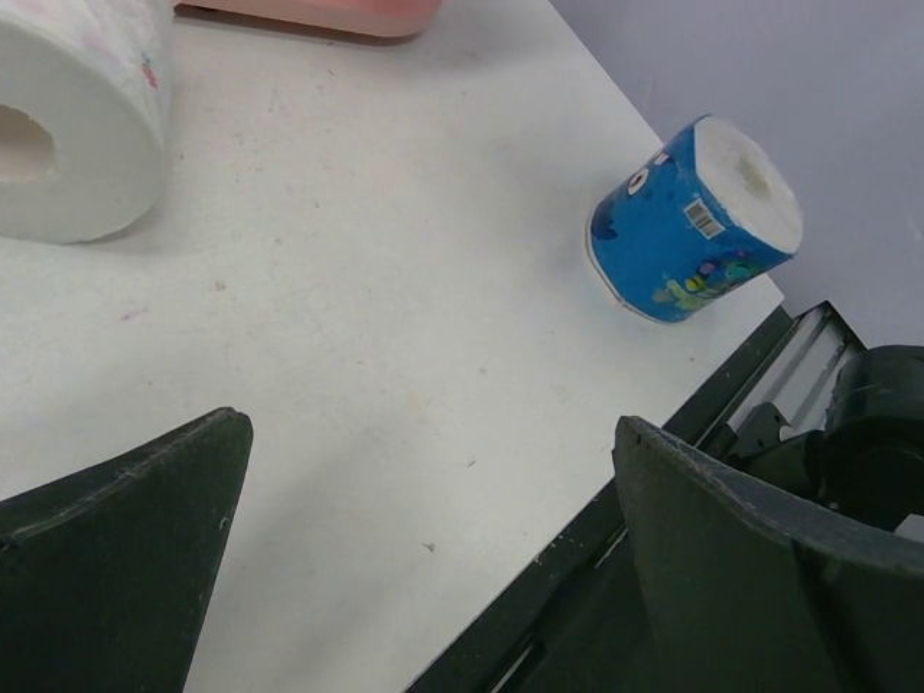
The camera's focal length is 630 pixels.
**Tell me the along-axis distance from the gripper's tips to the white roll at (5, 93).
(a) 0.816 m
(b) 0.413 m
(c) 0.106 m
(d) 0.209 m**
(c) 0.106 m

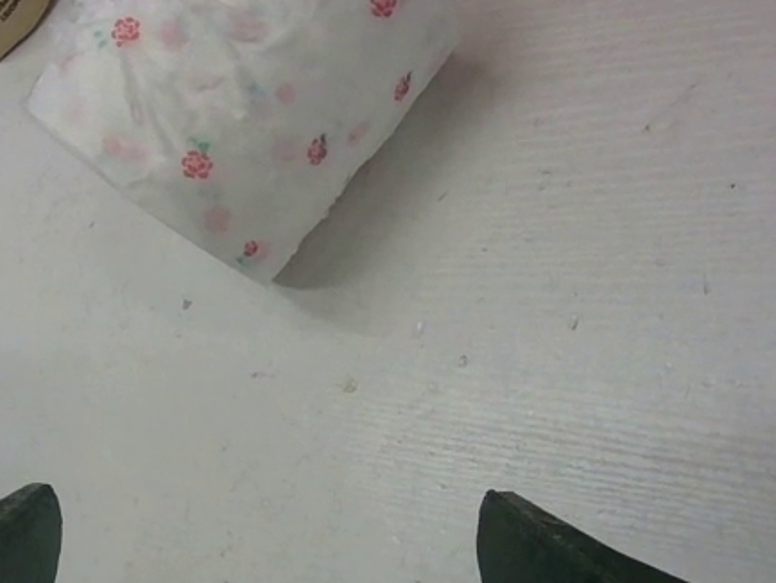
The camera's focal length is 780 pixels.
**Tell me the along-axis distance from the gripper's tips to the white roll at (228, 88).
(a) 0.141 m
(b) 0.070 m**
(a) 0.141 m

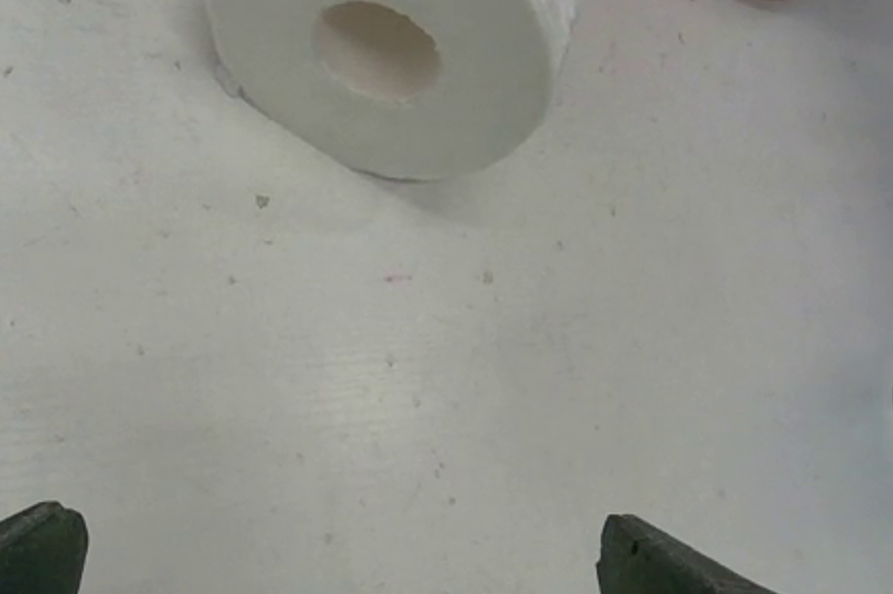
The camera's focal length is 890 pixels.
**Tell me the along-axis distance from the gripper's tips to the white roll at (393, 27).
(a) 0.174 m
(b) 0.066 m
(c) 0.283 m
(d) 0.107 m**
(a) 0.174 m

